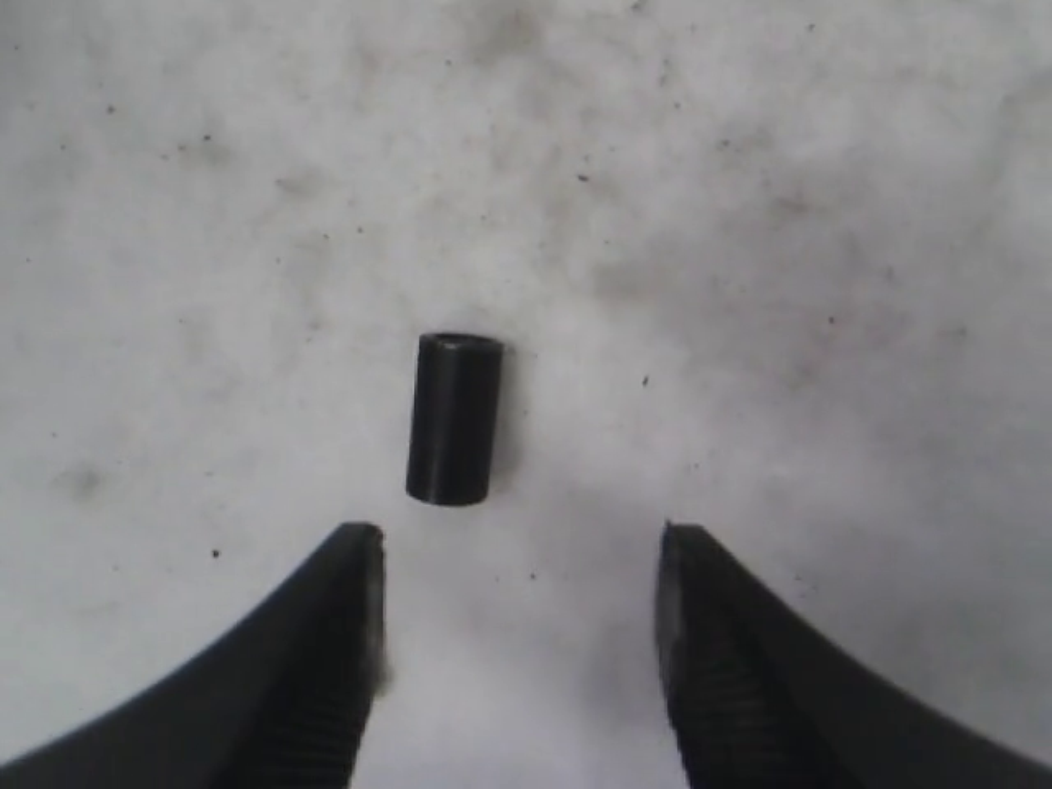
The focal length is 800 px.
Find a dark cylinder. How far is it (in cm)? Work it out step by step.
Position in the image: (457, 365)
Edges: (413, 416), (495, 423)
Span in pixels = √((495 - 413)² + (423 - 416)²) = 82 px
True span ≈ 1.7 cm
Distance from the camera = focal length · true span / span in pixels = 800 · 1.7 / 82 = 16.6 cm
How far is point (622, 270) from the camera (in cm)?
17.2
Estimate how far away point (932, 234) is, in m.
0.165
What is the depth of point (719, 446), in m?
0.175
